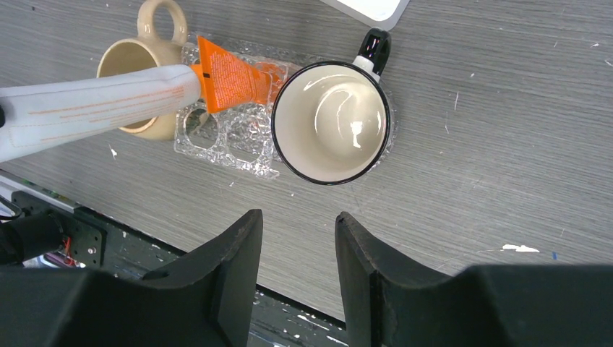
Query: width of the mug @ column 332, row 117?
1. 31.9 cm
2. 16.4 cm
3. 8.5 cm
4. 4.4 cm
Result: 3. 8.5 cm
